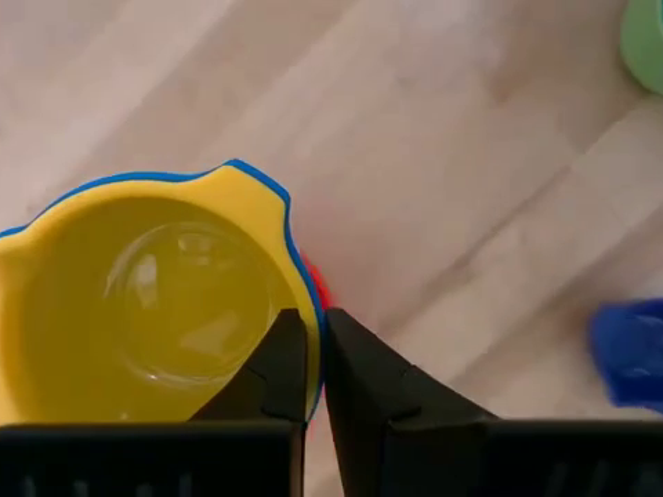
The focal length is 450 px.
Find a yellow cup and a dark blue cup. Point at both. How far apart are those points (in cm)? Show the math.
Yellow cup: at (145, 280), depth ≈ 13.0 cm
Dark blue cup: at (648, 333), depth ≈ 22.4 cm
Gap in the image plane ≈ 23.0 cm
Depth gap = 22.4 − 13.0 = 9.4 cm
Straight-line distance = √(gap in the image plane² + depth gap²) = √(23.0² + 9.4²) = 24.8 cm
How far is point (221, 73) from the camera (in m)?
0.250
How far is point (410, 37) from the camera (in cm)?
23.7
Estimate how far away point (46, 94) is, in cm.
26.3
